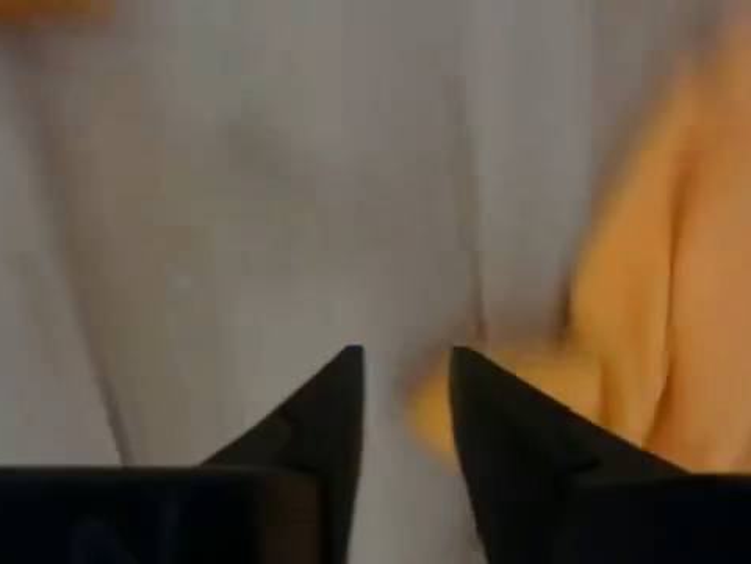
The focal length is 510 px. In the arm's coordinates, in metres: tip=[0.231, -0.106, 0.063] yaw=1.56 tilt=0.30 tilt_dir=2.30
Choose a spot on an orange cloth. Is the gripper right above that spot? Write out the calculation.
Orange cloth: at (712, 282)
Going straight down, the gripper lands at: (351, 308)
Error right in the image ≈ 0.139 m
Error up in the image ≈ 0.008 m
Image right, in the arm's axes = (cos(yaw), sin(yaw)) = (cos(1.56), sin(1.56)) = (0.011, 1.000)
Image up, in the arm's axes = (-sin(yaw), cos(yaw)) = (-1.000, 0.011)
Move = error right * image right + error up * image up = 0.139 * (0.011, 1.000) + 0.008 * (-1.000, 0.011) = (-0.006, 0.139) m
Target = tip + move = (0.231, -0.106) + (-0.006, 0.139) = (0.225, 0.033) m
Length of the move = sqrt((-0.006)^2 + 0.139^2) = 0.139 m
Lined up (within 0.02 m)? 0.139 >= 0.02, so no
